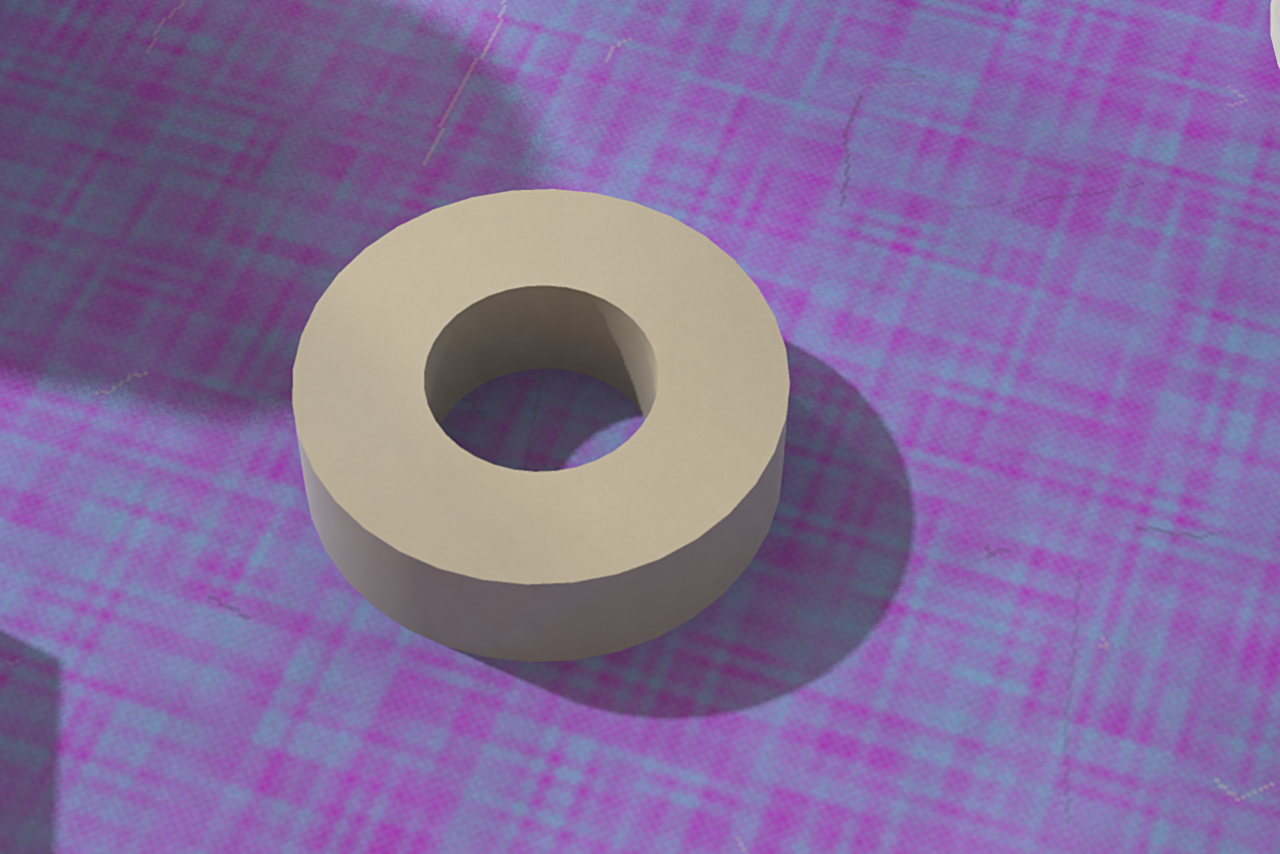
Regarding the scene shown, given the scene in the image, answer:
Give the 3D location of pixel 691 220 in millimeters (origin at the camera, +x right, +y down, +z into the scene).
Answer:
(8, -31, 424)

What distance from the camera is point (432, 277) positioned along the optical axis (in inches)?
15.45

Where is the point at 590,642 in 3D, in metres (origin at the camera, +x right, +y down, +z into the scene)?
(-0.007, 0.029, 0.375)

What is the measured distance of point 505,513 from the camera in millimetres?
369

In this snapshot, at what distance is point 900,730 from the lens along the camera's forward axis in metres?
0.372

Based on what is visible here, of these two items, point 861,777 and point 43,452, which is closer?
point 861,777

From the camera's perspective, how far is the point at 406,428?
377 millimetres

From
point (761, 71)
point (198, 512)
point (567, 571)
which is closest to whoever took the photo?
point (567, 571)

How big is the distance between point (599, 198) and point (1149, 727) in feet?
0.351

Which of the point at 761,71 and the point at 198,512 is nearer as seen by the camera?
the point at 198,512

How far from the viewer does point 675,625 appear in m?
0.380

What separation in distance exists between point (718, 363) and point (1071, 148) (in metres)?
0.082

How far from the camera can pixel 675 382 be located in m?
0.382

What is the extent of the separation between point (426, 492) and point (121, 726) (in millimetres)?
51

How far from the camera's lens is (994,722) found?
0.372m

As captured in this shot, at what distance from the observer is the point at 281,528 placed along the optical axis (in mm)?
390

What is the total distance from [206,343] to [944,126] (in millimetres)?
119

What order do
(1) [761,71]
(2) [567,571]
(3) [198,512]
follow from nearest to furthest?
(2) [567,571], (3) [198,512], (1) [761,71]

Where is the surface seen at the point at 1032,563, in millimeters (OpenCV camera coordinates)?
(54, 19, 388)

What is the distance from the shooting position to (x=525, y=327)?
1.309 ft

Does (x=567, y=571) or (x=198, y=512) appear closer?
(x=567, y=571)

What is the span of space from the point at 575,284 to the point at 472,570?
0.162ft
